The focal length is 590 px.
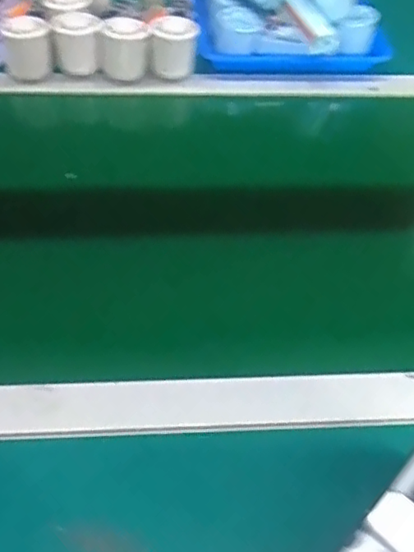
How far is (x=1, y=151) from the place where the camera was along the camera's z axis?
877 millimetres

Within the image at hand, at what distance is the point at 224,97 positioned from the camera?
0.801 meters

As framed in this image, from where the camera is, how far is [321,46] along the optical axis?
748mm

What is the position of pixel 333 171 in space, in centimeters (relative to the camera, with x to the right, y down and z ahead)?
(20.5, -17.1, 95.5)

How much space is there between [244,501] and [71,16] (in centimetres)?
61.6

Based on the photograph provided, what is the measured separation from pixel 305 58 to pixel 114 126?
0.917ft

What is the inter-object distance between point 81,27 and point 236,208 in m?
0.330

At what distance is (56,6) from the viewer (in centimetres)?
74.8

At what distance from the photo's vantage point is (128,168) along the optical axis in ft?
2.897

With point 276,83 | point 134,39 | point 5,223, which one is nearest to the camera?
point 5,223

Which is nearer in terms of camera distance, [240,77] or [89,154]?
[240,77]

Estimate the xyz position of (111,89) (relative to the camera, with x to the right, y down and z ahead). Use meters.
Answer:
(-0.123, -0.239, 0.745)

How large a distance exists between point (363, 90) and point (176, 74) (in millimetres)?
252

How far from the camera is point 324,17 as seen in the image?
0.781 m

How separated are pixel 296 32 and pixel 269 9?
0.059 metres

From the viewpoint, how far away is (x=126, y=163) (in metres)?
0.876

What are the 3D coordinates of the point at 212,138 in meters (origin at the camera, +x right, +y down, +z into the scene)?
(0.008, -0.202, 0.857)

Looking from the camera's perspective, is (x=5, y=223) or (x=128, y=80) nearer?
(x=5, y=223)

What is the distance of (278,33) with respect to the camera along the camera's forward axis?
763 millimetres

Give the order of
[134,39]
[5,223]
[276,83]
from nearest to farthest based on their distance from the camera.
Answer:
[5,223] < [134,39] < [276,83]

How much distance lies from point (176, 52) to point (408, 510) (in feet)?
2.091

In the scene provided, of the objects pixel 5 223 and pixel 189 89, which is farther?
pixel 189 89

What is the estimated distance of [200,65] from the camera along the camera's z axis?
2.573 feet
